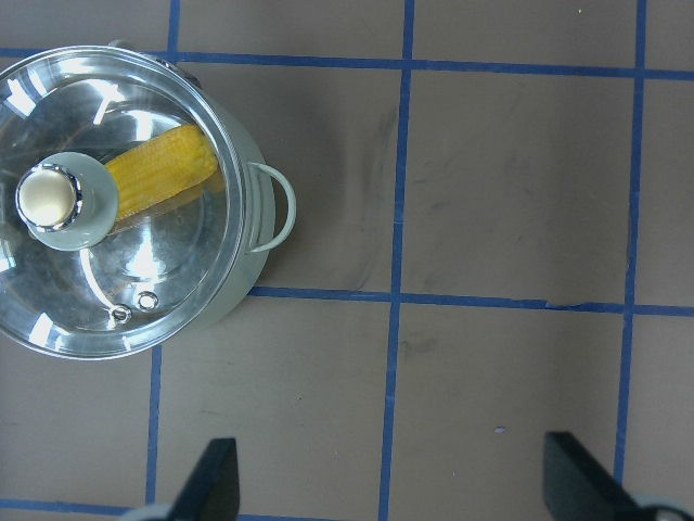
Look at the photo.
jaw alignment to the lid at (x=98, y=284) (cm; use signs: + is right and down):
-22, -1
wrist-cam TCP alignment to the corn at (x=175, y=162) (cm; use signs: + is right and down):
-16, -12
fingertips to the lid at (x=98, y=284) along approach axis (cm):
26
the corn at (x=175, y=162) forward separation from the gripper tips along the gripper's axis (cm):
27
